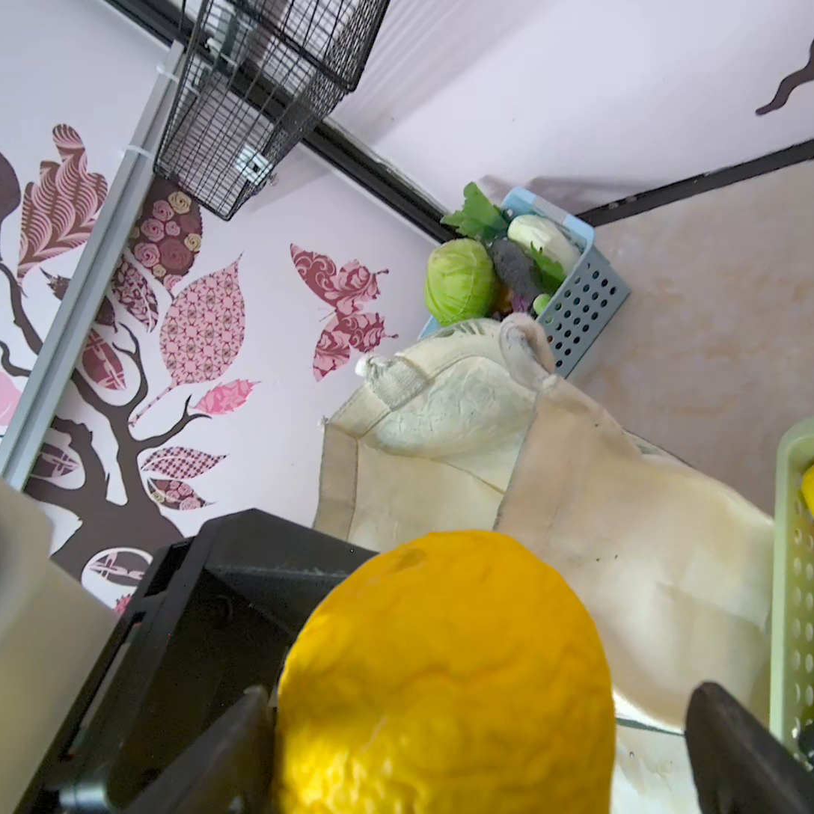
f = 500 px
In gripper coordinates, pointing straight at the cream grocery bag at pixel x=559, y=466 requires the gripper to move down.
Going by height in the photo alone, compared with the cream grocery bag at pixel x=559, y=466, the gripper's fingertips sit lower.
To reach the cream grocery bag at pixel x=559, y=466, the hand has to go right.
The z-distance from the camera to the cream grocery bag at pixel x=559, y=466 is 211 mm.
